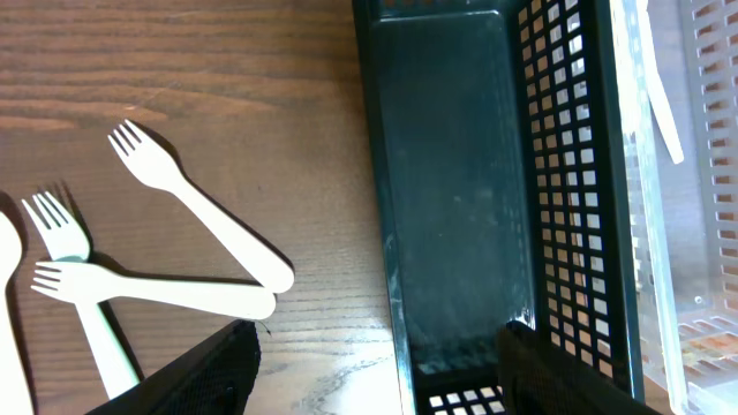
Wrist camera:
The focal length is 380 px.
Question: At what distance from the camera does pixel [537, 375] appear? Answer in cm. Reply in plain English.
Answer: By my estimate, pixel [537, 375] is 7.4 cm from the camera.

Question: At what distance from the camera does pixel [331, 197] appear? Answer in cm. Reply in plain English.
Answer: By my estimate, pixel [331, 197] is 26.6 cm from the camera.

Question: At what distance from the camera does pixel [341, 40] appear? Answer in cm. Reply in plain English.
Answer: By my estimate, pixel [341, 40] is 26.2 cm from the camera.

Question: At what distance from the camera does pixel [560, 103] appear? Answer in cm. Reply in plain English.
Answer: By my estimate, pixel [560, 103] is 22.4 cm from the camera.

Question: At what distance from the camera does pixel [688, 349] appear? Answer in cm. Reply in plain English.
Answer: By my estimate, pixel [688, 349] is 27.2 cm from the camera.

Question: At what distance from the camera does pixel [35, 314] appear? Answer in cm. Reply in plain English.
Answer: By my estimate, pixel [35, 314] is 25.4 cm from the camera.

